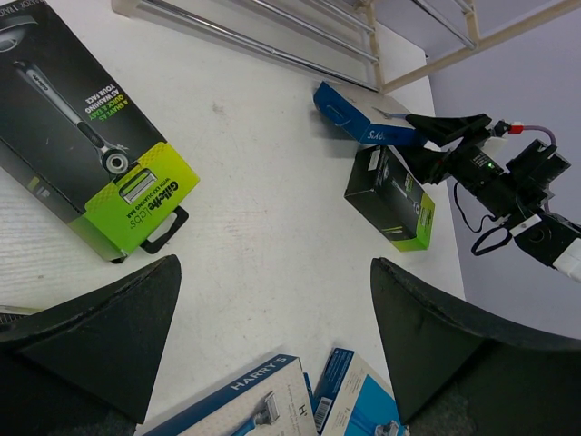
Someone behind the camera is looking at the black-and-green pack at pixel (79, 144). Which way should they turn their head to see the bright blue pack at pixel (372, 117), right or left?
right
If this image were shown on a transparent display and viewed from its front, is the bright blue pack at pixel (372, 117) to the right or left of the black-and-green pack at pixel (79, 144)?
right
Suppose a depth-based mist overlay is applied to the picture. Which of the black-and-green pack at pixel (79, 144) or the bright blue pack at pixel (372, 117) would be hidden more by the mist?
the bright blue pack
